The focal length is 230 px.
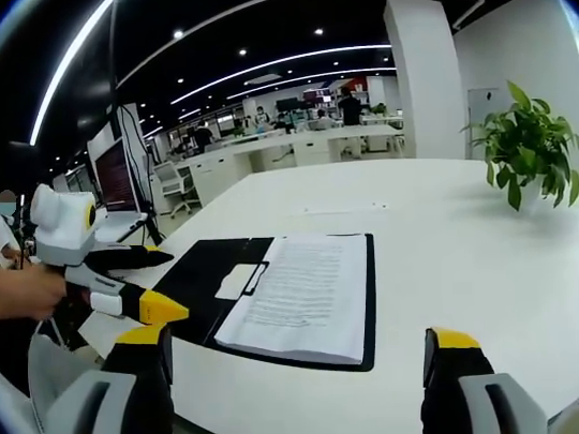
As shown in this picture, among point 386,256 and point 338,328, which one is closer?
point 338,328

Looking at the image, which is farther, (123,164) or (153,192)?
(153,192)

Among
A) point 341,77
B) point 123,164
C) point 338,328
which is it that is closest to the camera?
point 338,328

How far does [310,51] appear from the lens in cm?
407.3

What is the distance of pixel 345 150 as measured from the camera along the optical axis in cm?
447.9

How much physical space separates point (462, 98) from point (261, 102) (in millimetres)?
5508

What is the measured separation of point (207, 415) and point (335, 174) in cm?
94.5

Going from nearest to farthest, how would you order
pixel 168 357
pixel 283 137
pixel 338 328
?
pixel 168 357
pixel 338 328
pixel 283 137

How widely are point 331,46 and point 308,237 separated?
205.34 inches

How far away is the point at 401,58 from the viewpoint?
2.013 m

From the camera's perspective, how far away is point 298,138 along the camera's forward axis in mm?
2619

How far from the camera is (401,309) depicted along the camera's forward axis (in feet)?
0.938

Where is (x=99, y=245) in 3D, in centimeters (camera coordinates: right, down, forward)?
(-23.5, 3.0, 20.5)

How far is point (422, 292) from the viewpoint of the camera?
11.86 inches

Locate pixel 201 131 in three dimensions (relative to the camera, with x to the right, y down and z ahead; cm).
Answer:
(-201.4, -198.9, 465.7)

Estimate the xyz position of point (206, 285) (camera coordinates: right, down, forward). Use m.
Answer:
(-0.175, 0.141, 0.436)

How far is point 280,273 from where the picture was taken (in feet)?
1.352

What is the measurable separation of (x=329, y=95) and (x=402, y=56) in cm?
285.2

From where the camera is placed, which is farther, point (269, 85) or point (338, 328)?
point (269, 85)

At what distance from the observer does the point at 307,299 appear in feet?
1.112

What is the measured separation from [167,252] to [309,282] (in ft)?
1.579

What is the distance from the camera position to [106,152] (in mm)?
550

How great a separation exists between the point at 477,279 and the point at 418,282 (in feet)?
0.387
